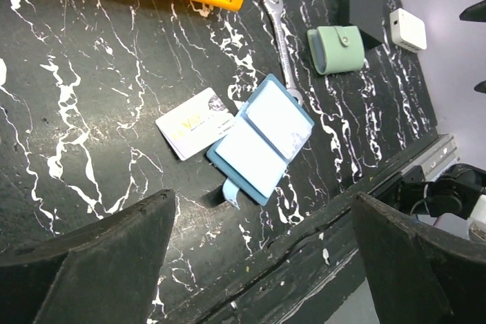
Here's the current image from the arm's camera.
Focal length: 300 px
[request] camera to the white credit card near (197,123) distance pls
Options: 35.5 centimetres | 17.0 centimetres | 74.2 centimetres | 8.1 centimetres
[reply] 35.5 centimetres
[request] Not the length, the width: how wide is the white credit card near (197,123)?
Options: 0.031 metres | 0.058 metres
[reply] 0.058 metres
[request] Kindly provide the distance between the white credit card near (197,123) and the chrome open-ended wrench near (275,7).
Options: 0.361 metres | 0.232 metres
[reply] 0.232 metres
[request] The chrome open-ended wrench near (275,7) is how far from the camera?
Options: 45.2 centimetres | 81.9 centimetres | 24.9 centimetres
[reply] 45.2 centimetres
